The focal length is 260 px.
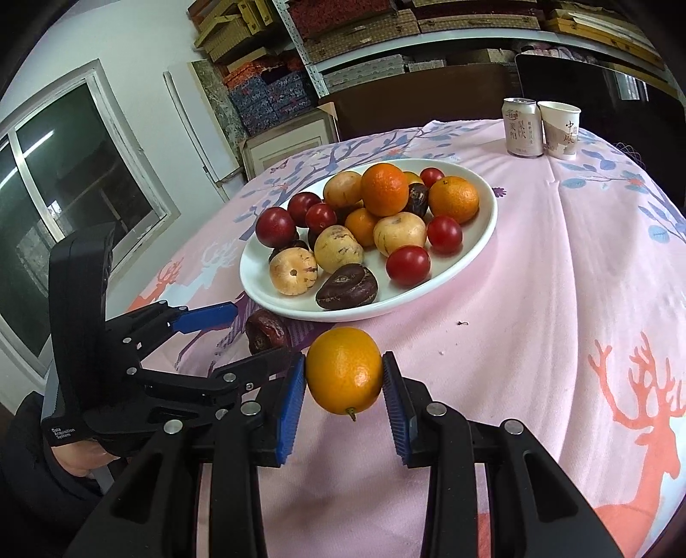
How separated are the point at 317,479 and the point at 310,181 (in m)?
0.460

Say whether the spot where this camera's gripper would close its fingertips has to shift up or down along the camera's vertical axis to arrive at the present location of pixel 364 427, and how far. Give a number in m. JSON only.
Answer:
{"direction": "down", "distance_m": 0.041}

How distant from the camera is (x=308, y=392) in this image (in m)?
0.168

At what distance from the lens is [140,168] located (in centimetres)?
96.9

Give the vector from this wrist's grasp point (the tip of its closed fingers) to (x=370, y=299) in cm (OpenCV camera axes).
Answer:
(1.6, -3.2, 5.2)

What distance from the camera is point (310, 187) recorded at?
13.31 inches

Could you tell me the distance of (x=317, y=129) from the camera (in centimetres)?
111.4

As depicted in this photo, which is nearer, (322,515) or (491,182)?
(322,515)

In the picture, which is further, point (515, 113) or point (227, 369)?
point (515, 113)

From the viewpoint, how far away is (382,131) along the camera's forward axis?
3.456ft

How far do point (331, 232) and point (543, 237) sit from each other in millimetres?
187

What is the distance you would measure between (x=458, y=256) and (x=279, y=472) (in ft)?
0.652

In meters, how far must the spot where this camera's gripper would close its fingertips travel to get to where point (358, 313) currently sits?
0.037

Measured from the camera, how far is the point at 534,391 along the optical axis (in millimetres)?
110

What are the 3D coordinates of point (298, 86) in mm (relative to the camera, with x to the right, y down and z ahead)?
(-251, -1107, 1084)

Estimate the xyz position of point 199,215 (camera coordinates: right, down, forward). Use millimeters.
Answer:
(-814, -430, 1277)

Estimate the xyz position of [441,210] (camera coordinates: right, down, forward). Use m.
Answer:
(0.083, -0.071, 0.210)

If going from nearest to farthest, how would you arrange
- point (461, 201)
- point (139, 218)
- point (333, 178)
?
1. point (461, 201)
2. point (333, 178)
3. point (139, 218)

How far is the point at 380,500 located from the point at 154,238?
143.8 cm

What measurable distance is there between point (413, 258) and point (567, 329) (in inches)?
4.64

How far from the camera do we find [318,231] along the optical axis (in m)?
0.236

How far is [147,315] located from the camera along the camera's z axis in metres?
0.168

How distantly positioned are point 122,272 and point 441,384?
1.383 m

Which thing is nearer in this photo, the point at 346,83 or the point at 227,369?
the point at 227,369

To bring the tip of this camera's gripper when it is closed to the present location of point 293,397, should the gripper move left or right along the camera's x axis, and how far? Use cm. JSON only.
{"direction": "left", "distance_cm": 2.0}

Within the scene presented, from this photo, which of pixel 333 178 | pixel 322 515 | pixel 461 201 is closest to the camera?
pixel 322 515

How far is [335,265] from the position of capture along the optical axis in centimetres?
20.9
